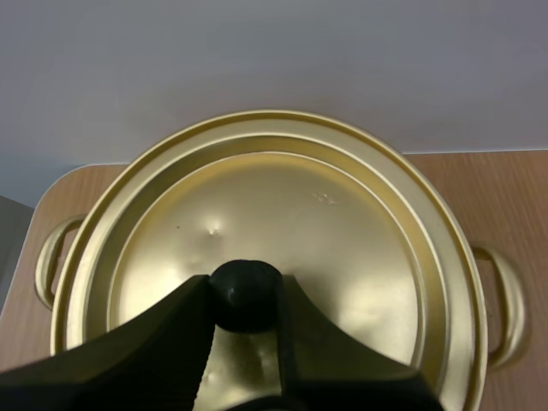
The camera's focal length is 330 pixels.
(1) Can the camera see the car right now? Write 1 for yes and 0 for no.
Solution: 0
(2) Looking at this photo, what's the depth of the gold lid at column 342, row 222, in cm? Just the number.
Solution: 15.8
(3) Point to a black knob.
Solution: column 245, row 295
